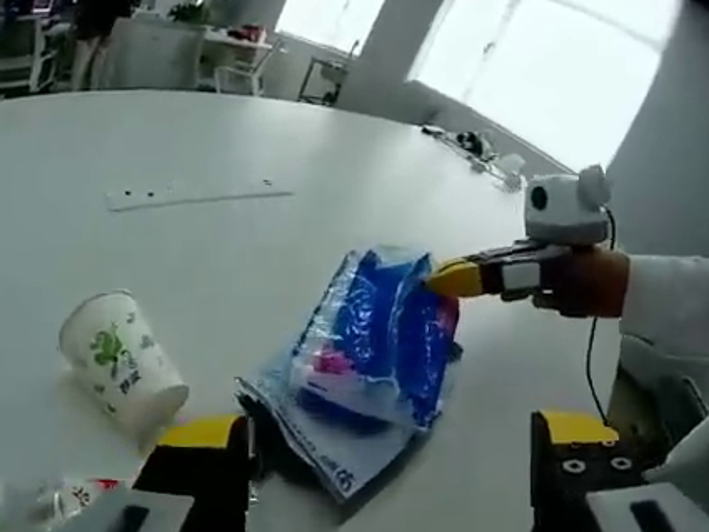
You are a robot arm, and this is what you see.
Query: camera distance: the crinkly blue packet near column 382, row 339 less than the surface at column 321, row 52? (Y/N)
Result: Y
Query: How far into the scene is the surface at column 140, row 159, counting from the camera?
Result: 0.47 metres
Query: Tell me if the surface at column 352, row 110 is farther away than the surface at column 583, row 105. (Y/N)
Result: Y
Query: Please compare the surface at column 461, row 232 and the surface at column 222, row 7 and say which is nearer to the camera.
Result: the surface at column 461, row 232
